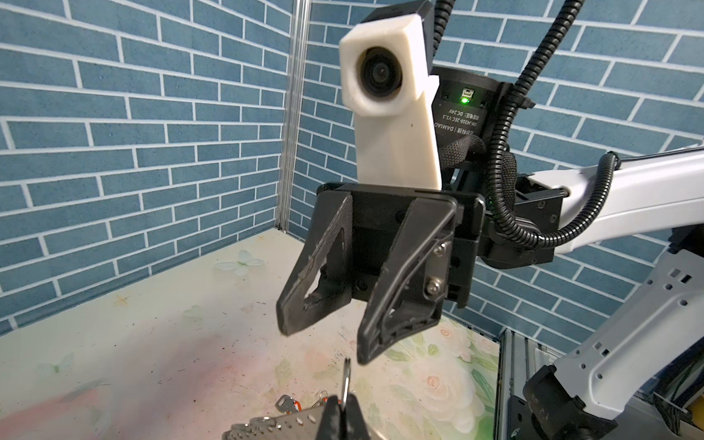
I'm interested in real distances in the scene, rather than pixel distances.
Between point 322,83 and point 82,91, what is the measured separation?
51.2cm

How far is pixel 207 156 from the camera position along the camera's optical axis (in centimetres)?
64.9

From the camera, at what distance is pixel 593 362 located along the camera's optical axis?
0.34 metres

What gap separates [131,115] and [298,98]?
16.90 inches

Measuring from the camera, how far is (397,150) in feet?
0.51

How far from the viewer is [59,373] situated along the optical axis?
1.205 feet

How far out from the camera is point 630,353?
317mm

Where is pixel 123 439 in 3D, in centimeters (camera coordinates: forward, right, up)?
(31.6, -29.0, -25.9)

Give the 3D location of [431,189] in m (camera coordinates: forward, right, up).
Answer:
(0.155, 0.043, 0.014)

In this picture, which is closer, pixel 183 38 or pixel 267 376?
pixel 267 376

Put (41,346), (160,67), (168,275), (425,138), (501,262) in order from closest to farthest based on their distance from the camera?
(425,138) → (501,262) → (41,346) → (160,67) → (168,275)

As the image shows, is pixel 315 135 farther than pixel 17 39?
Yes

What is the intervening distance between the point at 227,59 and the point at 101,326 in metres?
0.55

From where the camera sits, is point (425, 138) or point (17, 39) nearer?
point (425, 138)

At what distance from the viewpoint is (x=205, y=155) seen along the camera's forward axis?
0.64m

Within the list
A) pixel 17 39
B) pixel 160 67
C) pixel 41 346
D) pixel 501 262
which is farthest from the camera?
pixel 160 67

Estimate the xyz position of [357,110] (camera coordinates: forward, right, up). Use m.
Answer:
(0.128, 0.002, 0.044)

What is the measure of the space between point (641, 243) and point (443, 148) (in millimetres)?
607

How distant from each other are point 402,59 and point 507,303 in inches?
28.21

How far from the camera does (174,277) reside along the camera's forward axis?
593 mm

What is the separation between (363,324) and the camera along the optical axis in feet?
0.31

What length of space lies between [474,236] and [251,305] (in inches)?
21.10

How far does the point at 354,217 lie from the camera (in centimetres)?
15.6
